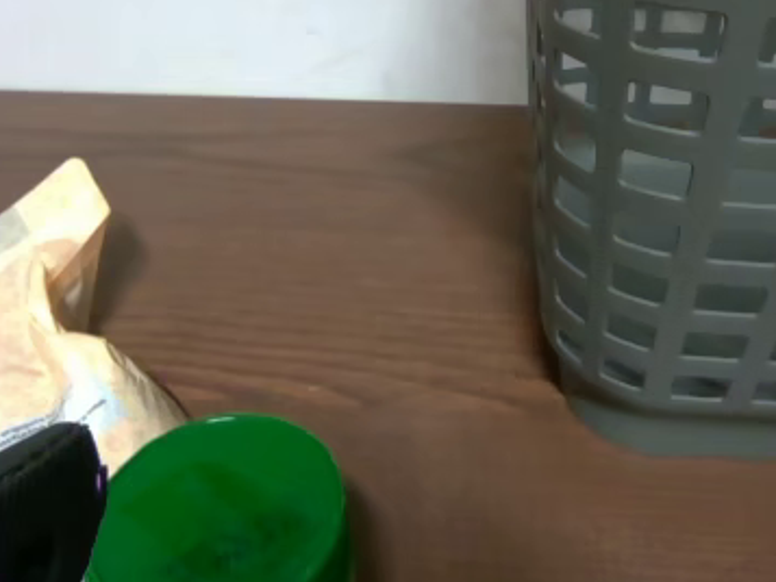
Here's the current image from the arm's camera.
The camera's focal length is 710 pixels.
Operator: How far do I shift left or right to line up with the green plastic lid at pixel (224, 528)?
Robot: Maybe 0.056 m to the left.
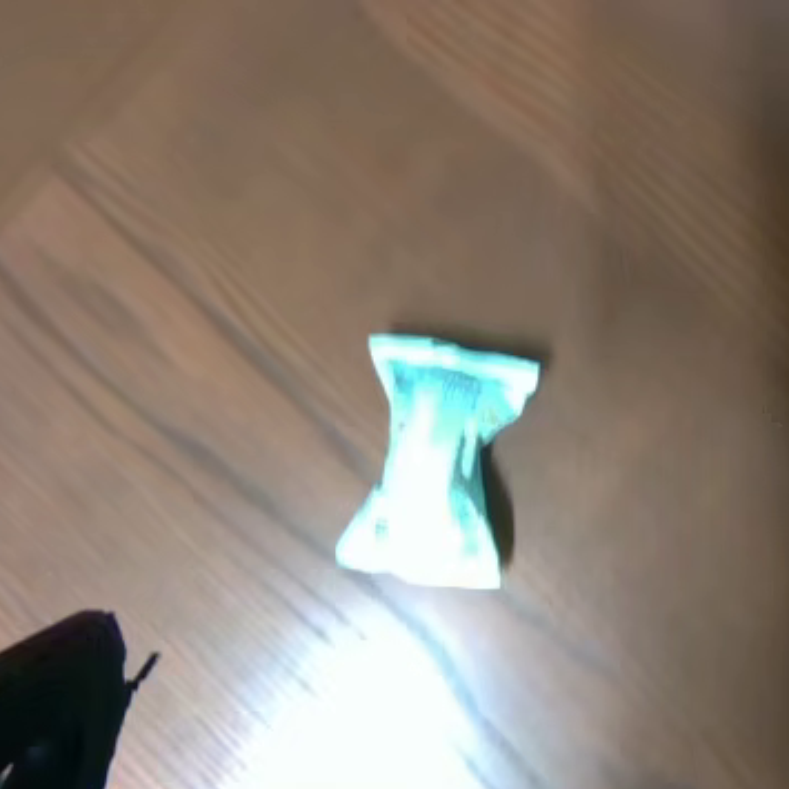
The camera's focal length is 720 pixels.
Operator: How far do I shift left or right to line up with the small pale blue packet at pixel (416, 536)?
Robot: Maybe 0.031 m to the left.
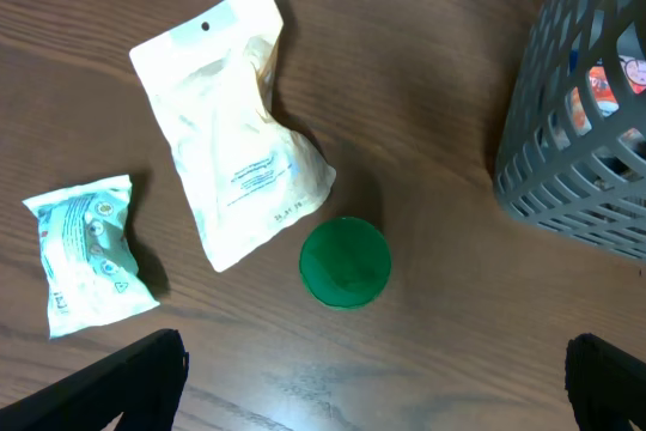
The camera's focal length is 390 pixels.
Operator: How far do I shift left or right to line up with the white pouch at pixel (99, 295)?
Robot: Maybe 0.214 m to the left.
